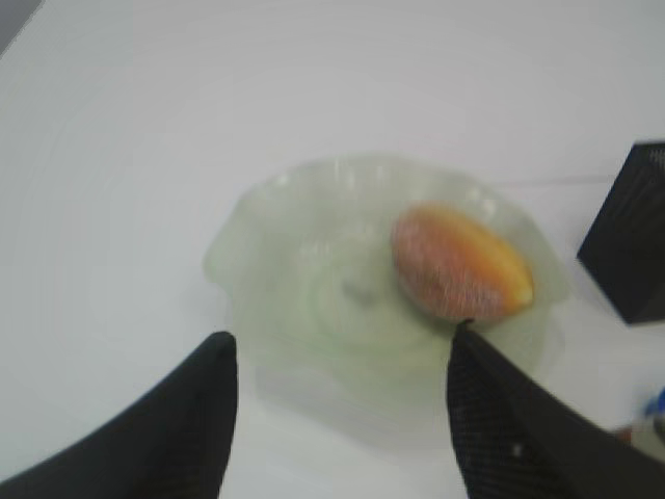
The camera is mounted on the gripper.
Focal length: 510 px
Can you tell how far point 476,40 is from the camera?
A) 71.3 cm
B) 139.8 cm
A

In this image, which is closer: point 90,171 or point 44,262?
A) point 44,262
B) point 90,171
A

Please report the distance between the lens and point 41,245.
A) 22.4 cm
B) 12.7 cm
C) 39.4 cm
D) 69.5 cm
C

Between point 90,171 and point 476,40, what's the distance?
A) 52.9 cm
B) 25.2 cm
A

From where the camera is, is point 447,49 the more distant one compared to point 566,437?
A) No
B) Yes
B

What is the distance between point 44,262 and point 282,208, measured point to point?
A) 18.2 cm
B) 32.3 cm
A

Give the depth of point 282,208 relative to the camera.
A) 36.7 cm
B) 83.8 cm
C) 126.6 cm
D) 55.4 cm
A

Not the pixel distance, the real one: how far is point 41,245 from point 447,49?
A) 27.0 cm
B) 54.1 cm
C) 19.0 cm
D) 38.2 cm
B

